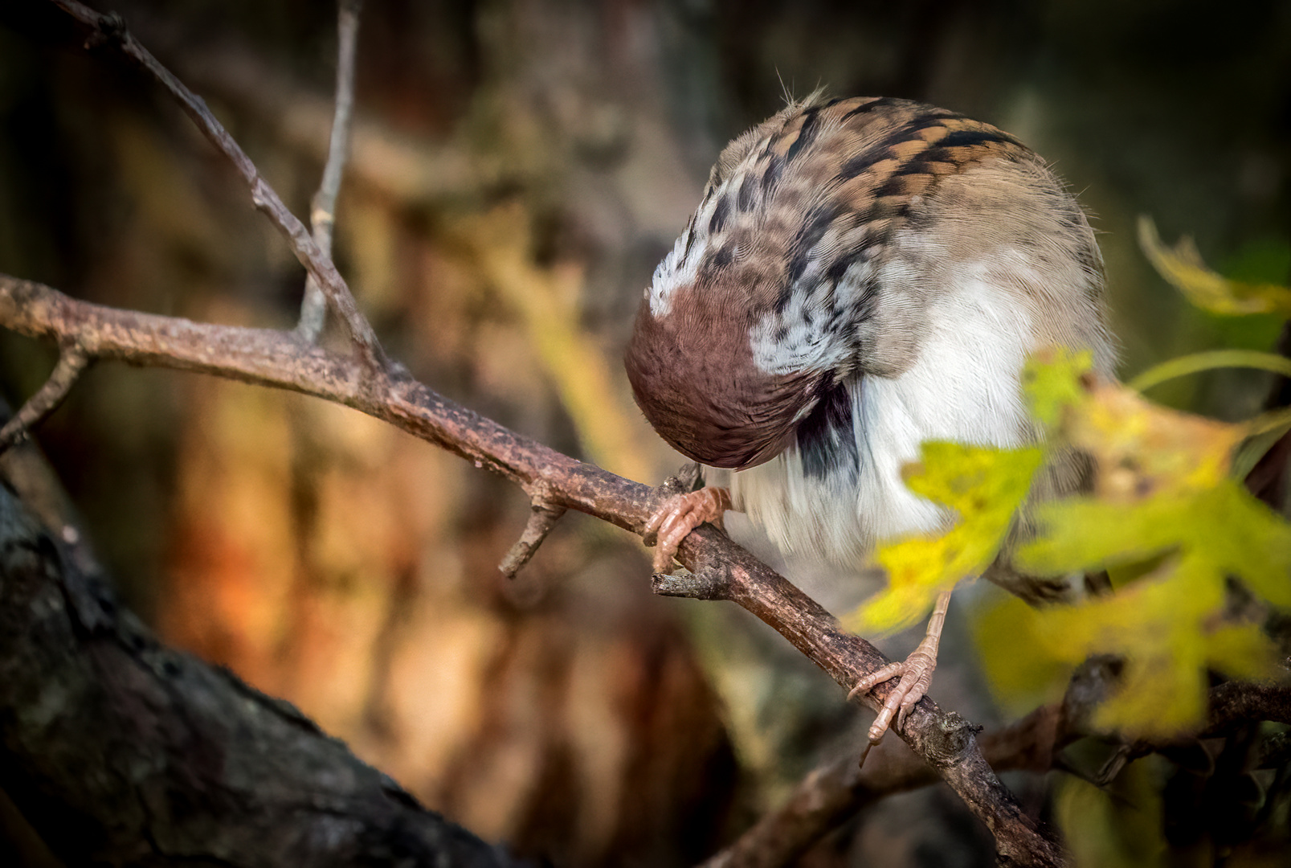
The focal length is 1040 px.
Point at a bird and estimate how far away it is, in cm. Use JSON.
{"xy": [863, 331], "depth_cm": 15.8}
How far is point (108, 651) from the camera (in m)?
0.177
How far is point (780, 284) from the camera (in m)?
0.148
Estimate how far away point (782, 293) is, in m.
0.147
